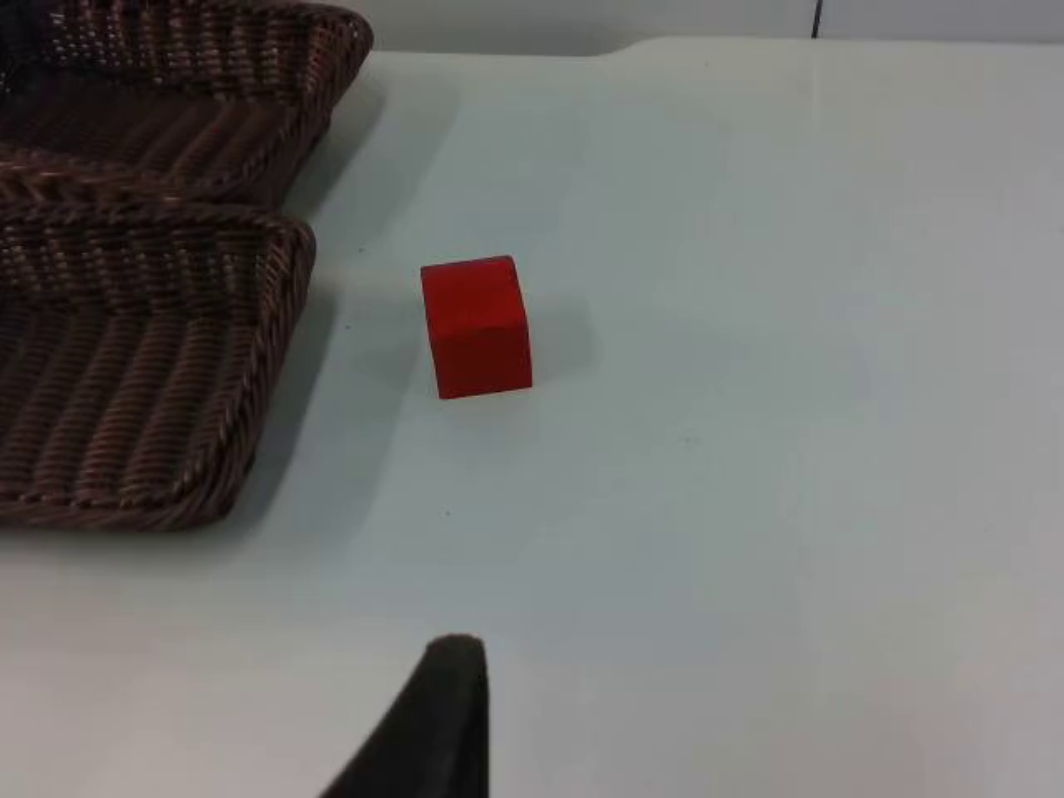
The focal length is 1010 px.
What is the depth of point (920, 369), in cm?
51.0
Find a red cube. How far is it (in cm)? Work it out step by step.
Location: (477, 328)
Edge pixels: (468, 260), (486, 393)
Size in the image = √((486 - 468)² + (393 - 260)²) = 134 px
Actual size ≈ 6.7 cm
Distance = focal length × actual size / size in the image = 1010 × 6.7 / 134 = 50.5 cm
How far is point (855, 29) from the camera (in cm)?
70.9
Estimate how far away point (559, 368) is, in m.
0.53
